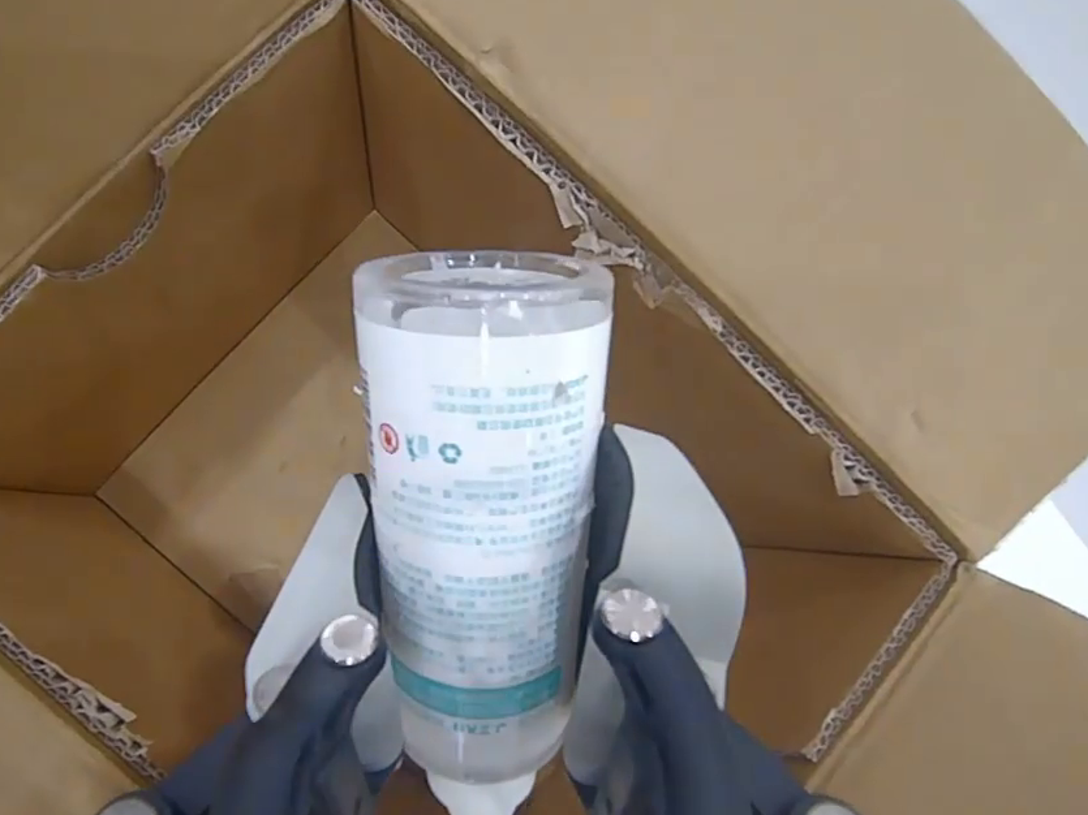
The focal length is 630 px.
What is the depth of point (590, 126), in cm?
20.8
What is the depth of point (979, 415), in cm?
21.5
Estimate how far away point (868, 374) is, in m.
0.215
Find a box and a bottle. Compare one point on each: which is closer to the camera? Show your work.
Box: at (60, 124), depth ≈ 17.2 cm
Bottle: at (482, 353), depth ≈ 8.9 cm
Comparison: 8.9 < 17.2
Answer: bottle
